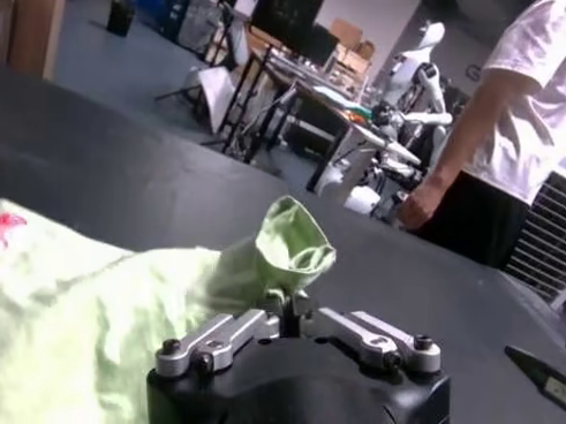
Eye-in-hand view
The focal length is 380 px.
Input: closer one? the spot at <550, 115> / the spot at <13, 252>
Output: The spot at <13, 252>
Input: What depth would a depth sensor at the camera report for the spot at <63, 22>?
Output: 3.790 m
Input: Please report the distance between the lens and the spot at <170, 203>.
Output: 0.417 m
